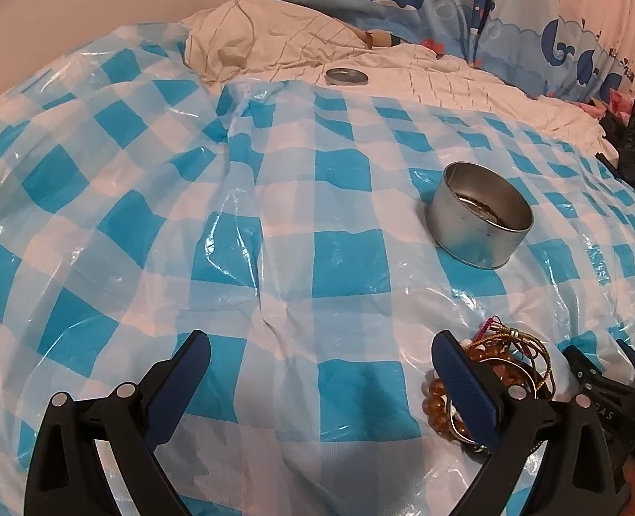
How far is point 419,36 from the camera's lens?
0.698 meters

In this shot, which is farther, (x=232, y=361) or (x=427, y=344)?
(x=427, y=344)

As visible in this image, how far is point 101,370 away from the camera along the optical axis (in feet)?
0.413

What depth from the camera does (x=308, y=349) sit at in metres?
0.167

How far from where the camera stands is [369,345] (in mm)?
169

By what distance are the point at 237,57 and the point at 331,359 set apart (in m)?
0.711

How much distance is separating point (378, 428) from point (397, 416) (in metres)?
0.014

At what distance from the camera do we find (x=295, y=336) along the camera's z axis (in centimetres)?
17.4

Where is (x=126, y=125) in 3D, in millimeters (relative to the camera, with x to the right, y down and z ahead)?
(-216, -148, 228)

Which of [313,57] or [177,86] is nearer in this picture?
[177,86]

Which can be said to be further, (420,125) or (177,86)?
(420,125)

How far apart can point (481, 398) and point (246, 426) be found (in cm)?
11.0

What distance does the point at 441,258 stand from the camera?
0.715 feet

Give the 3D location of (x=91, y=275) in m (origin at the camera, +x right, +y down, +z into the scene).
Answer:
(-0.168, 0.013, 0.153)

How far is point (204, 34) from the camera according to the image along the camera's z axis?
44.5 cm

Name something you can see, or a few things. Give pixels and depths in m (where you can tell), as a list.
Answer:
- round lidless silver metal tin [482, 215]
- shallow round silver lid [346, 75]: 0.545 m

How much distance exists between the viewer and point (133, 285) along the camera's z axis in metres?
0.183

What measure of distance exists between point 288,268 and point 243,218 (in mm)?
53
